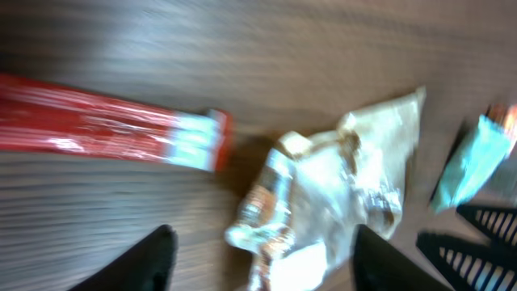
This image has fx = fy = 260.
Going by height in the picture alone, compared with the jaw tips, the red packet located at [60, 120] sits higher.
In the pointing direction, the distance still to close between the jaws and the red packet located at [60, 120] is 1.0 inches.
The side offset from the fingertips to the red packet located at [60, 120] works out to 3.0 inches left.
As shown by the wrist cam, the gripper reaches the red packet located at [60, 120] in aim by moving up.
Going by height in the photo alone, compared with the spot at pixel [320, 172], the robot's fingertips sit lower.
